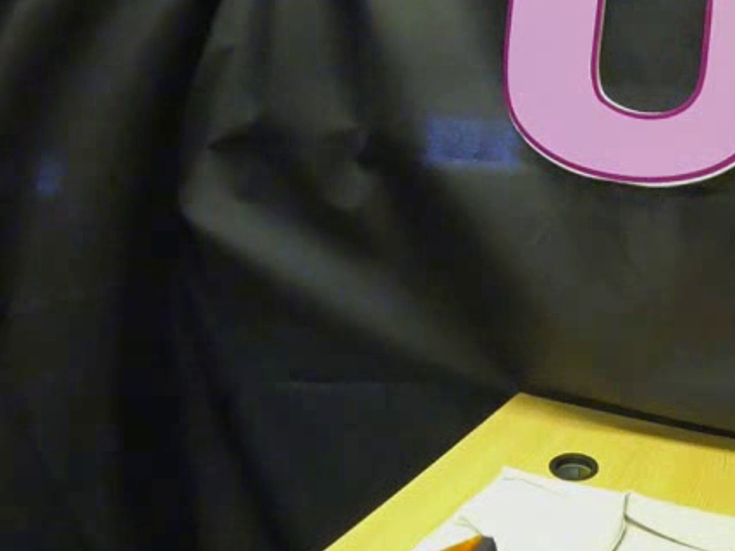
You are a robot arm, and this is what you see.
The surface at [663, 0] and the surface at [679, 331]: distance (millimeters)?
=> The distance is about 383 mm.
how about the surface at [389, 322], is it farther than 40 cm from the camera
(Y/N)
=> Y
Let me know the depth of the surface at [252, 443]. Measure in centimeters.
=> The camera is 88.4 cm from the surface at [252, 443].
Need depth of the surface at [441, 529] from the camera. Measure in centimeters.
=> The surface at [441, 529] sits about 48.6 cm away.
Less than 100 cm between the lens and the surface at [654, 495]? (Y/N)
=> Y
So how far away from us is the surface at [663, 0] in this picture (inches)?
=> That's 15.5 in.
